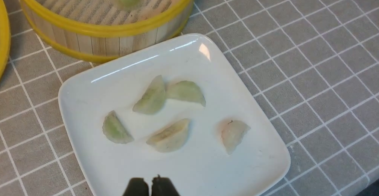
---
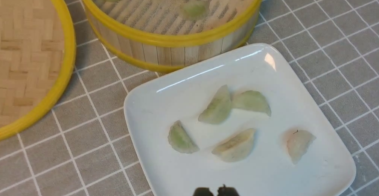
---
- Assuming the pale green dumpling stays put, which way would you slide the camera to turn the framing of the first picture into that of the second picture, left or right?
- left
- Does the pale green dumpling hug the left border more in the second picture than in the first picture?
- no
